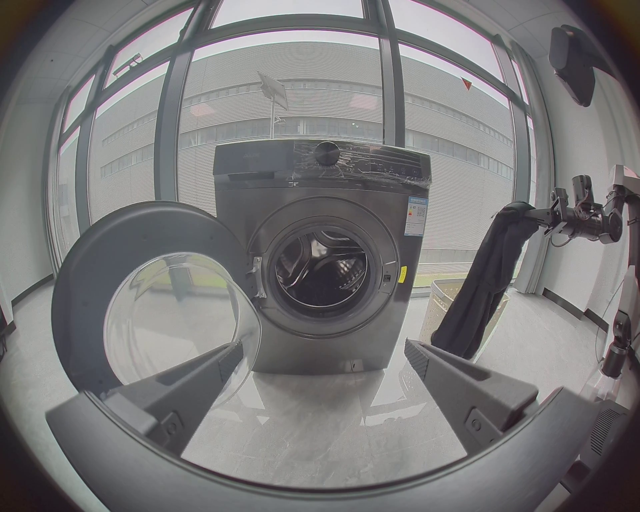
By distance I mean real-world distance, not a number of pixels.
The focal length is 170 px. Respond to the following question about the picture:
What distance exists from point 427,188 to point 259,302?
600 millimetres

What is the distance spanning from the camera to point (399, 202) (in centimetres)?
42.9

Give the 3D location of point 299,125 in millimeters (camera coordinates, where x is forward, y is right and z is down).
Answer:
(892, -121, -789)

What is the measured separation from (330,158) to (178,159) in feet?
3.977

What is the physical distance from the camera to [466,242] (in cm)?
117.0

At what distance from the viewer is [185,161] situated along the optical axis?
91.1 centimetres

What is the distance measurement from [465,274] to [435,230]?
595 mm

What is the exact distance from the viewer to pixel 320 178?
1.309 feet

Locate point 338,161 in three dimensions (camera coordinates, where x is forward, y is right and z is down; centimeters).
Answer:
(38.7, 4.6, -22.8)

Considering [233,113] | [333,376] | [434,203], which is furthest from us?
[434,203]

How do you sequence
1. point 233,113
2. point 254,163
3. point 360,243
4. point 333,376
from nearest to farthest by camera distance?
point 254,163, point 360,243, point 333,376, point 233,113

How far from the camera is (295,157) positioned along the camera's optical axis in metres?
0.381

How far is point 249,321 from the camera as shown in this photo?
0.337 metres

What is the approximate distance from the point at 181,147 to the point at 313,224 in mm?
1228

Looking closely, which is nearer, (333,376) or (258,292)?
(258,292)

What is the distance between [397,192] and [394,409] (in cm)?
74.7

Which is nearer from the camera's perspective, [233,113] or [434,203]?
[233,113]

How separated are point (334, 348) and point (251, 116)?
4.369 feet

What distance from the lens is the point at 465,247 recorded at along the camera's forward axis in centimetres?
118.3

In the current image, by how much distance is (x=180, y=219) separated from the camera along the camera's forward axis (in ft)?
0.778

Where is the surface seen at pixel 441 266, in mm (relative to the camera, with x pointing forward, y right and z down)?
(1226, 989, 90)

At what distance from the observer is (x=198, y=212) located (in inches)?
10.70
